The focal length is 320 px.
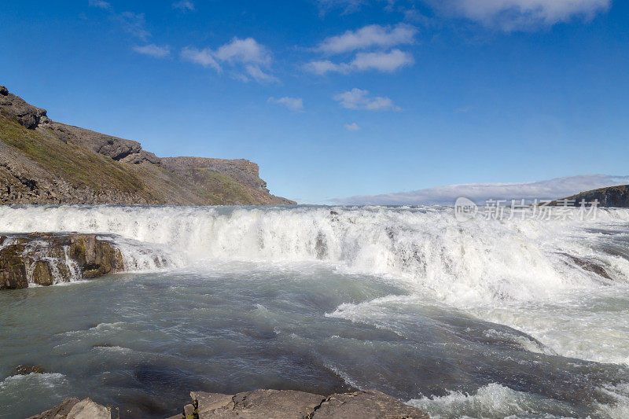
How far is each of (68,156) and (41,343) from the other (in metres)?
71.5

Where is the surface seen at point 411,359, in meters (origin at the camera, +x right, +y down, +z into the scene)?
(1.86, 2.88, 6.22)

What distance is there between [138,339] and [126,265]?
8.59 meters

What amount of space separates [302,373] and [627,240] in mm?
23726

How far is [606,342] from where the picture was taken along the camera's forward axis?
721cm

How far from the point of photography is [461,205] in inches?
1085

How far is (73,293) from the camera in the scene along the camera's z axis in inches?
422

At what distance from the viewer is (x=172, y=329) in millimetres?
7488

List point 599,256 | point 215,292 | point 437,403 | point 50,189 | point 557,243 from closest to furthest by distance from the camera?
point 437,403 → point 215,292 → point 599,256 → point 557,243 → point 50,189

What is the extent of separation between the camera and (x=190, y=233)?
64.2 ft

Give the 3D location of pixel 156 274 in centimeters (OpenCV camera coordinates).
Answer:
(-673, 277, 1377)

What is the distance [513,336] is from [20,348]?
1063 cm

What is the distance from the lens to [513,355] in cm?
661

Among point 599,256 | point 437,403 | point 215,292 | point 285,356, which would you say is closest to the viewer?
point 437,403

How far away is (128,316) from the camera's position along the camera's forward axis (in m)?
8.37

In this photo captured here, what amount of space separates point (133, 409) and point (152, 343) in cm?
246

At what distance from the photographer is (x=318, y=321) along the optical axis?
330 inches

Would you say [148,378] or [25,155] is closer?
[148,378]

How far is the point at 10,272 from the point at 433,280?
626 inches

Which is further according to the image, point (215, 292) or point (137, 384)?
point (215, 292)

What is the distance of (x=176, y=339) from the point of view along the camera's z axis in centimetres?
689

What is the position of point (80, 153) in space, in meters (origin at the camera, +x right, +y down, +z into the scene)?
(-50.35, -12.02, 69.81)
